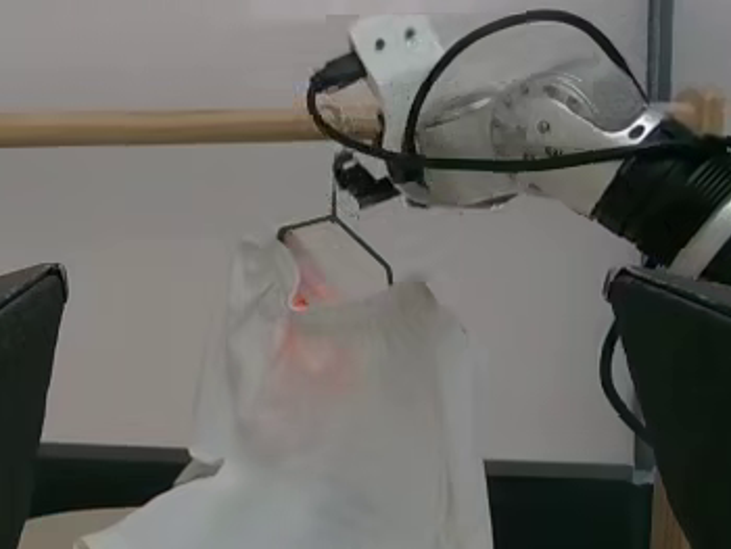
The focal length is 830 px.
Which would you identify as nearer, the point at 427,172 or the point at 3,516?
the point at 3,516

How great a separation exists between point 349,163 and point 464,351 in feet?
0.514

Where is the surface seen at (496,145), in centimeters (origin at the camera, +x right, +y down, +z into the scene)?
(6.2, -6.3, 40.6)

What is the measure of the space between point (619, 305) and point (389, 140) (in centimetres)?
33.0

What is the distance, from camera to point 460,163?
41.2 cm

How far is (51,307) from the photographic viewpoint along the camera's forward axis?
9.4cm

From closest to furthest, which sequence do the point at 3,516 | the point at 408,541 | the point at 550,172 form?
the point at 3,516 → the point at 550,172 → the point at 408,541

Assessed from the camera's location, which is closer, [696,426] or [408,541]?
[696,426]

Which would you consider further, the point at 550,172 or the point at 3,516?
the point at 550,172

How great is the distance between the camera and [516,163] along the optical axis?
1.298ft

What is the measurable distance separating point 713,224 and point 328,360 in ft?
1.138

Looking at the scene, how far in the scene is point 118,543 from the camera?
603 millimetres

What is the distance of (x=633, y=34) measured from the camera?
3.401 feet

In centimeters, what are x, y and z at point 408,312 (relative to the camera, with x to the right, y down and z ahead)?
(2.9, 2.6, 59.4)

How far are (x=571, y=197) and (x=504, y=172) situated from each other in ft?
0.107

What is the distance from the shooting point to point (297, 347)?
0.663 metres

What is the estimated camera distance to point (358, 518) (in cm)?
63.4

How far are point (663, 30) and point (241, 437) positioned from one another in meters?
0.706

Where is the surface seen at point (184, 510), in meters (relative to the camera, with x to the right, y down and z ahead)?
(-0.144, 0.188, 0.645)

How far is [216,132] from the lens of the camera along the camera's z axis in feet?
2.107

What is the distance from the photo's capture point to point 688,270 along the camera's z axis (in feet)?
1.201

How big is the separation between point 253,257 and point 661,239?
1.216ft

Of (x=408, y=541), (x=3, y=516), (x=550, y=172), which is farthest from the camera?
(x=408, y=541)
